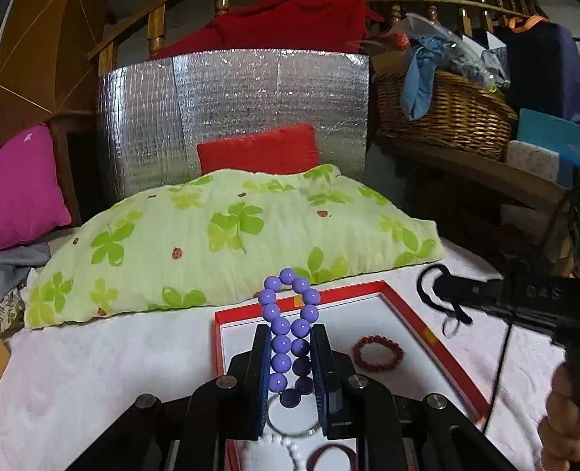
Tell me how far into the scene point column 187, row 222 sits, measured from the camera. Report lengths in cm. 42.3
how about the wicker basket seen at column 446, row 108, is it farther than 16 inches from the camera Yes.
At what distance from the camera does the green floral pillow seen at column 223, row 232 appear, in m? 0.421
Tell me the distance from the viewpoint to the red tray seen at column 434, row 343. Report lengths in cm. 27.7
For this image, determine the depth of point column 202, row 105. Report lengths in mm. 808
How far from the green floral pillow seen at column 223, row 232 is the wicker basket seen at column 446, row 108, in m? 0.635
